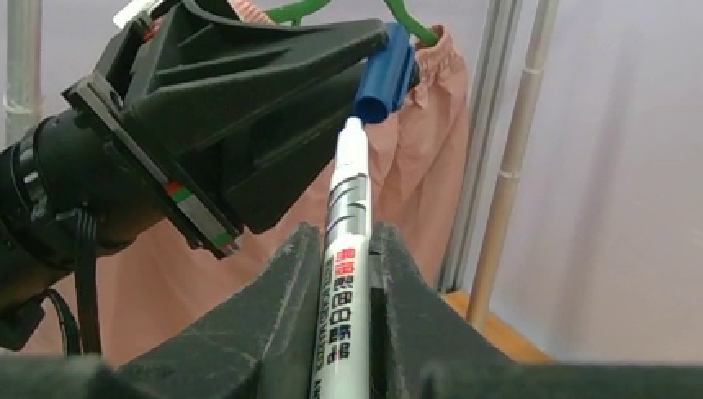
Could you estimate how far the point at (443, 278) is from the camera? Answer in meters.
About 0.978 meters
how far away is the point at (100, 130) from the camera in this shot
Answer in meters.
About 0.230 meters
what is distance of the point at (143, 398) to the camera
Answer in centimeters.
About 4.3 centimeters
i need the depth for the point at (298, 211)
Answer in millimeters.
About 588 millimeters
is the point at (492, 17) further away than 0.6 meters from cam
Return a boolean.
True
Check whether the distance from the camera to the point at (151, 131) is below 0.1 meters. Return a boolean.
False
